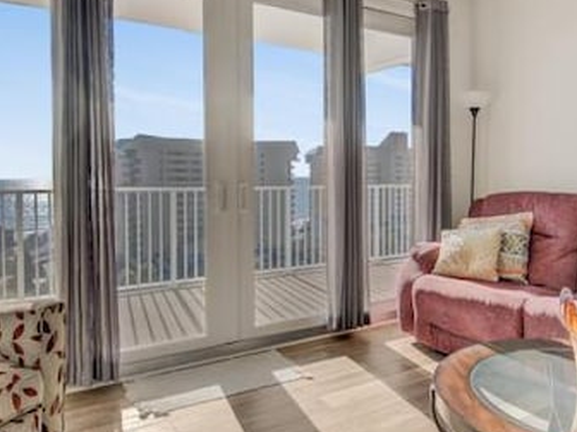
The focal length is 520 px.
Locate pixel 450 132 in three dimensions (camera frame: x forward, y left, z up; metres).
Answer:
(4.07, -1.32, 0.68)

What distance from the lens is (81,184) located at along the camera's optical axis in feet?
8.87

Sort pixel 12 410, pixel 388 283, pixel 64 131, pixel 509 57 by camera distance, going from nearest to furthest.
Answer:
1. pixel 12 410
2. pixel 64 131
3. pixel 509 57
4. pixel 388 283

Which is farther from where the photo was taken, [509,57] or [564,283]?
[509,57]

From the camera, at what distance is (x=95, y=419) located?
2537mm

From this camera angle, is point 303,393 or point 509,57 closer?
point 303,393

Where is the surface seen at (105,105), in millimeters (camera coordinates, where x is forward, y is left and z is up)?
(2744, 928, 575)

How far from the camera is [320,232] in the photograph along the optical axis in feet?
12.7

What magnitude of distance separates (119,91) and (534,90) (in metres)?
2.92

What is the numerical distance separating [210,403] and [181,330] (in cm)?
85

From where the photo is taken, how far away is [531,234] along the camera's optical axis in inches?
129

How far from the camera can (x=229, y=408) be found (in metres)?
2.60

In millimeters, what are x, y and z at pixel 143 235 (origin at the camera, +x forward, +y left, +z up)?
(3939, 1046, -135)

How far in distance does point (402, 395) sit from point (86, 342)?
5.34 feet

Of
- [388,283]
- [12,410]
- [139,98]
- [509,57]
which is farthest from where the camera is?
[388,283]

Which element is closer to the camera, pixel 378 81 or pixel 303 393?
pixel 303 393

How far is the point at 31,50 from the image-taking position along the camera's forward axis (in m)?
3.00

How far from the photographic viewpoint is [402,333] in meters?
3.62

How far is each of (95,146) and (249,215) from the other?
101 cm

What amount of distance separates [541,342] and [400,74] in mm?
2757

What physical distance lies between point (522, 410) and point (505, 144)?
9.84 ft

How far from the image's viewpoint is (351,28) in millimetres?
3446

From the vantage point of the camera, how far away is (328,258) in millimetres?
3522
